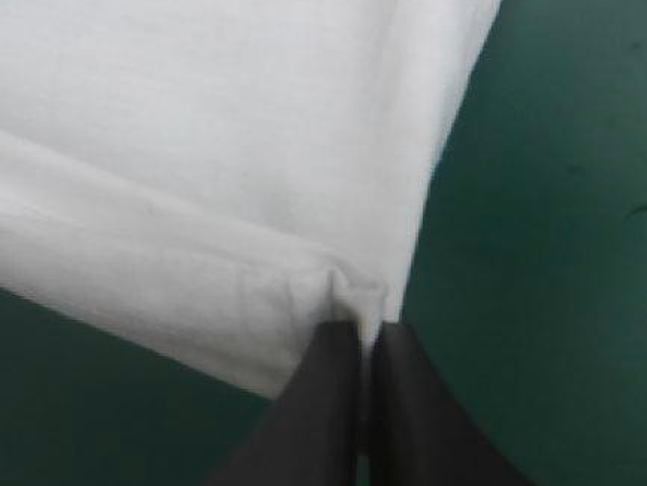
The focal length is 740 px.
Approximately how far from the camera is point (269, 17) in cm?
18.3

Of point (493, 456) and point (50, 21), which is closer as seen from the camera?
point (493, 456)

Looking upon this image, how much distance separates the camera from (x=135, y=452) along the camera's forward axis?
8.82 inches

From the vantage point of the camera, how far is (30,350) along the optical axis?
0.224 meters

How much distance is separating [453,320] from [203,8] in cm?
10.4

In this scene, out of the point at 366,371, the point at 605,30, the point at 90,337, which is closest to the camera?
the point at 366,371

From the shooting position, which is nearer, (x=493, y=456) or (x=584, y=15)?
(x=493, y=456)

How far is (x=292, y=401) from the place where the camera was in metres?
0.094

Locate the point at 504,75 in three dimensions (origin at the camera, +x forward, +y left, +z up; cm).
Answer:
(17.8, -4.5, 4.1)

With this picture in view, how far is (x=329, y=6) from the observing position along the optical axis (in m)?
0.178

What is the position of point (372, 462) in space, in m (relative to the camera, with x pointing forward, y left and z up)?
(0.110, -0.007, -0.032)

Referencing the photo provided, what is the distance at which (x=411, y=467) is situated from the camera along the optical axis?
80mm

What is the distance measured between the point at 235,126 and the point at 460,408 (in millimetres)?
114

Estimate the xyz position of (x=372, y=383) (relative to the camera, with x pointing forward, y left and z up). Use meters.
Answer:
(0.107, -0.007, -0.020)

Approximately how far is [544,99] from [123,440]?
0.152 m

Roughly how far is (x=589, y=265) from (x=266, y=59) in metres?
0.096

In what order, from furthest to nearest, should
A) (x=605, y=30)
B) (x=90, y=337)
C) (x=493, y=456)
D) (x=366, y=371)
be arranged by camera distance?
(x=90, y=337), (x=605, y=30), (x=366, y=371), (x=493, y=456)

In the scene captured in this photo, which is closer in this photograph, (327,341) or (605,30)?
(327,341)

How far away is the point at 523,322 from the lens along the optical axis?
19.1 cm

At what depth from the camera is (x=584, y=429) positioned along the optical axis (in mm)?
194

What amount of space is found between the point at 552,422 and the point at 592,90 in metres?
0.086

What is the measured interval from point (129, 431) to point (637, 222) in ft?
0.499

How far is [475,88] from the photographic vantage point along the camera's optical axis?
7.08 inches
